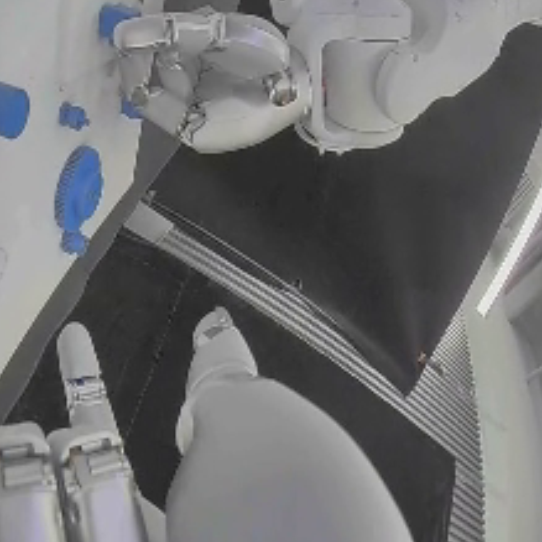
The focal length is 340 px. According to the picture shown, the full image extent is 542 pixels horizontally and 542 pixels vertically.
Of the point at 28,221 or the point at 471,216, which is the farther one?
the point at 471,216

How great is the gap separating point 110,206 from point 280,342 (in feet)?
2.21

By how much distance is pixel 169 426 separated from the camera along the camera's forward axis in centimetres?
71.7

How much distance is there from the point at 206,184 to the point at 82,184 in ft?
2.98

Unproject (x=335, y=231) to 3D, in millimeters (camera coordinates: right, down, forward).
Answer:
(219, -111, 1165)

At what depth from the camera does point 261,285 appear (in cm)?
118.9

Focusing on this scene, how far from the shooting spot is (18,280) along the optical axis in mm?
207

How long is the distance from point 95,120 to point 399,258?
1.08 metres

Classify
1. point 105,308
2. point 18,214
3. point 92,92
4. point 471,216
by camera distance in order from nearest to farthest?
1. point 18,214
2. point 92,92
3. point 105,308
4. point 471,216

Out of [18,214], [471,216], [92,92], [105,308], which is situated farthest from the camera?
[471,216]

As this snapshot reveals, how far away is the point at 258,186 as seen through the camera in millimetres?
1138

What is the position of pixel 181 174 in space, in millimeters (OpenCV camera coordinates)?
(-290, -273, 1124)

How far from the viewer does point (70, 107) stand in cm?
20.4

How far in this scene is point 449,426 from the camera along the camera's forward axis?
1.27 m

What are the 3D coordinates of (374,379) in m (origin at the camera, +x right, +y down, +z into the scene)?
(0.399, 0.306, 1.223)

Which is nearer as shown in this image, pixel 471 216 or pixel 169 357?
pixel 169 357

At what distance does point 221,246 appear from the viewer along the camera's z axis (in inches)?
45.72

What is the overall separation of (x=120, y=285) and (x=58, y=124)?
2.276 ft

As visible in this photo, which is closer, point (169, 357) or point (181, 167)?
point (169, 357)

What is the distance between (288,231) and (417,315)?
52.2 cm

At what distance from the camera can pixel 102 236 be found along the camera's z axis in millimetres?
378

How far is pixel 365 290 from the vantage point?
3.935ft

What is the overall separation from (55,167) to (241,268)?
3.177 feet
